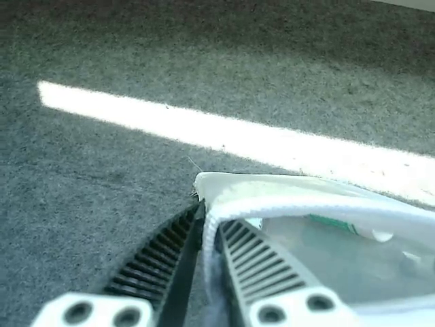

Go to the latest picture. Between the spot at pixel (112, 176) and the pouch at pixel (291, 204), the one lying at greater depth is the spot at pixel (112, 176).
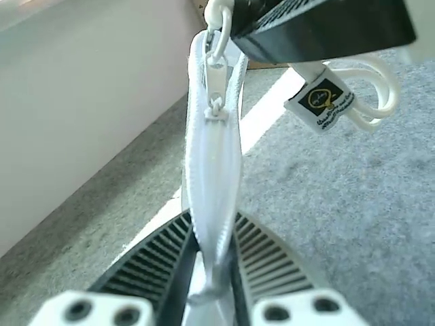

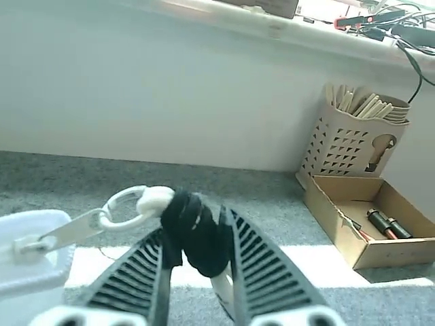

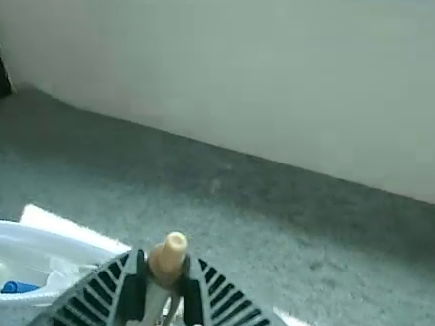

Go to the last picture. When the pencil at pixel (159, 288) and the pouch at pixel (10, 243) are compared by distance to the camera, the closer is the pencil.
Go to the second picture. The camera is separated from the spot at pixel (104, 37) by 19.2 inches.
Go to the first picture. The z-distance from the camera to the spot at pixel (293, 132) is 12.8 inches.
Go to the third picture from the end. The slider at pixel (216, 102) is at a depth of 4.6 inches.
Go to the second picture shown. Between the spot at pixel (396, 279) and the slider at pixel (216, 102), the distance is 7.5 inches.
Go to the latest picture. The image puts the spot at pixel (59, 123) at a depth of 26.5 inches.
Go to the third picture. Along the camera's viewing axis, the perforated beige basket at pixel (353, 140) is 23.9 inches out.
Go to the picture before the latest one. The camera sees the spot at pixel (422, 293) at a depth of 17.9 inches.
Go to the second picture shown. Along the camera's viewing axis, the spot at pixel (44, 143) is 18.0 inches out.
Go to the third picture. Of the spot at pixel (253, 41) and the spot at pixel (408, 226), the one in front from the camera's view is the spot at pixel (253, 41).
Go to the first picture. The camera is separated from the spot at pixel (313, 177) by 12.1 inches.
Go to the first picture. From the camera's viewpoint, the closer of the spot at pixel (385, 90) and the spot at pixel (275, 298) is the spot at pixel (275, 298).
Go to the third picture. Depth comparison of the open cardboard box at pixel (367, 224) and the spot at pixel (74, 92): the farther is the open cardboard box at pixel (367, 224).
